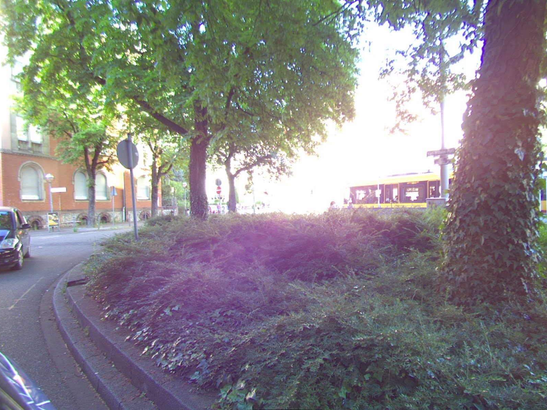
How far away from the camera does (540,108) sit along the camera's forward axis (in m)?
2.89

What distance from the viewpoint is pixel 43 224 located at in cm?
2543

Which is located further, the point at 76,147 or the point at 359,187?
the point at 359,187

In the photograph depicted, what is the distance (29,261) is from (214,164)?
1517cm

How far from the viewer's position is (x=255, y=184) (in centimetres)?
2405

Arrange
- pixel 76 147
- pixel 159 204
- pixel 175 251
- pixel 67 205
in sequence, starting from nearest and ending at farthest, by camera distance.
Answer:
pixel 175 251 < pixel 76 147 < pixel 67 205 < pixel 159 204

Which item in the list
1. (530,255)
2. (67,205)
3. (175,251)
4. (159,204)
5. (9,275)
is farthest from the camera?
(159,204)

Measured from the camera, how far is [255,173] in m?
22.9

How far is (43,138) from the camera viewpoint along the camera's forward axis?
2583 centimetres

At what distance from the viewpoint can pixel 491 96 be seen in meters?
3.09

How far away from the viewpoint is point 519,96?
9.68 feet

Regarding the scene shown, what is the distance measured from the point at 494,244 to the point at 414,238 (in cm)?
308

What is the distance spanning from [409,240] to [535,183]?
129 inches

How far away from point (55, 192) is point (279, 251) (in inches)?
893

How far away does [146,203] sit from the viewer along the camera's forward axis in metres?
35.3

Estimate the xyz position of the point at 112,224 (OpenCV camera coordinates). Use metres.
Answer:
(-14.35, 1.76, 31.14)

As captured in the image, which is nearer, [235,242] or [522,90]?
[522,90]

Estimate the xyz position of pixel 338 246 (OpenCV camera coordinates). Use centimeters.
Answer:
(100, 61, 513)

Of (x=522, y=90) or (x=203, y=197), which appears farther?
(x=203, y=197)

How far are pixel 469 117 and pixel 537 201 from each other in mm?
968

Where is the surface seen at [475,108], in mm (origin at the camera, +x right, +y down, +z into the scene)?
(1969, -912, 3241)

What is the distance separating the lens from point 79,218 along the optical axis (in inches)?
1130

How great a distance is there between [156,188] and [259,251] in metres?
28.0
